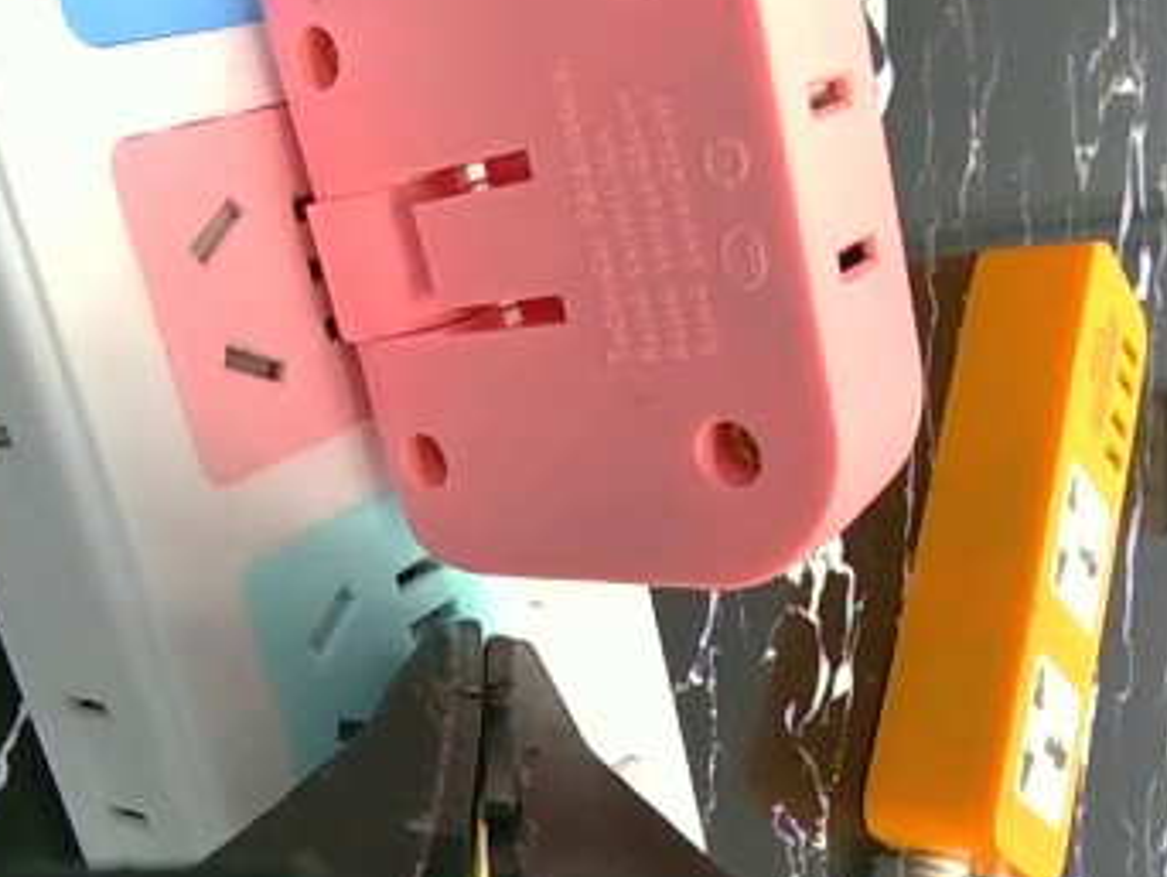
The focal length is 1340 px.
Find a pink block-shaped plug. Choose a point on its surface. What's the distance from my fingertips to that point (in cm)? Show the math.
Where the fingertips would meet: pixel (486, 677), depth ≈ 14.9 cm
Pink block-shaped plug: pixel (571, 46), depth ≈ 11.3 cm
Forward = object depth − fingertip depth = 11.3 − 14.9 = -3.6 cm
Right of the fingertips ≈ 0.8 cm
Down from the fingertips ≈ -5.8 cm
Total distance = √(forward² + right² + down²) = √((-3.6)² + 0.8² + (-5.8)²) = 6.9 cm
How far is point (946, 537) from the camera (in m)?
0.317
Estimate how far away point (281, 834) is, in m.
0.088
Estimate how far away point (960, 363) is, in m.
0.335
